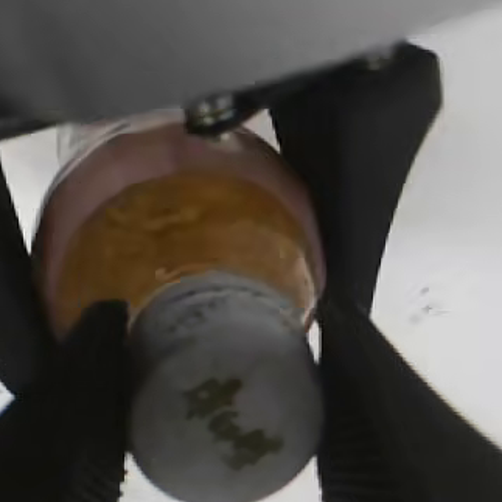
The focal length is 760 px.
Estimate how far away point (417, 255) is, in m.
0.347
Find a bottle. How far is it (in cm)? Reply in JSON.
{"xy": [184, 226], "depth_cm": 13.3}
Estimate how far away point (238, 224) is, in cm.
13.6
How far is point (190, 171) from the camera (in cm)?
13.8
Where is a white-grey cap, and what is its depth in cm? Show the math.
Pixel: (227, 404)
Edges: (135, 389), (319, 389)
Size in the image = 319 − 135 = 184 px
True size ≈ 2.5 cm
Distance from the camera = focal length × true size / size in the image = 760 × 2.5 / 184 = 10.3 cm
